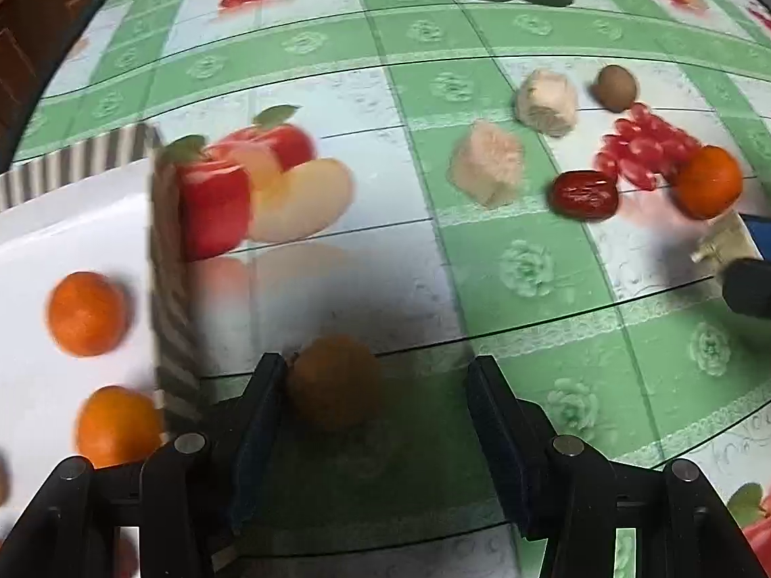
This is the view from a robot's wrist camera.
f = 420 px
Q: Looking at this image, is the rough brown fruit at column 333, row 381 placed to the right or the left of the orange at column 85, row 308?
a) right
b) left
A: a)
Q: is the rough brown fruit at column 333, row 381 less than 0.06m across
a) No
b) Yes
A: b)
